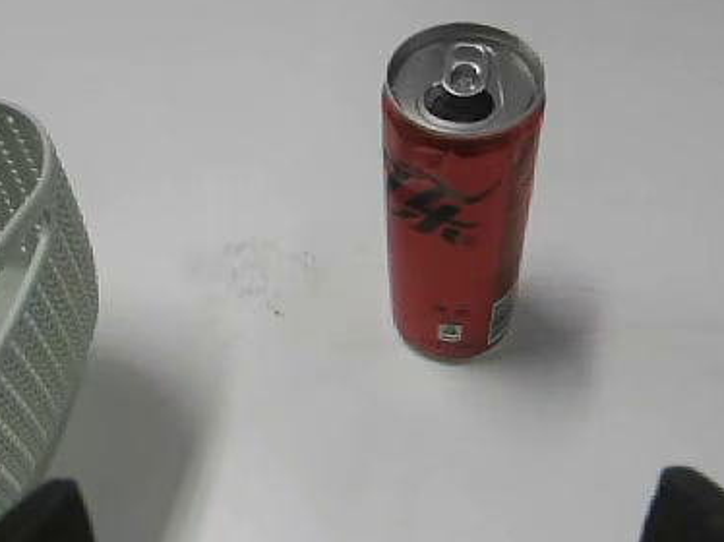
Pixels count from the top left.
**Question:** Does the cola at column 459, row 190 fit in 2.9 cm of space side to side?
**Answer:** no

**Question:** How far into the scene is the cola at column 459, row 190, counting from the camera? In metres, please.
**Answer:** It's 0.31 m away.

